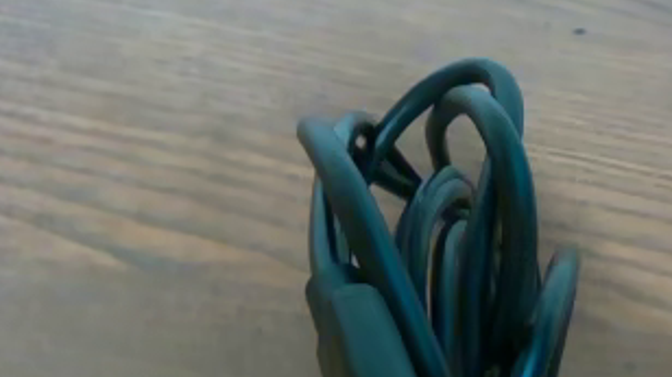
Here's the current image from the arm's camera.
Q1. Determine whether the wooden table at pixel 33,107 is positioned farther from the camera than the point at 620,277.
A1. Yes

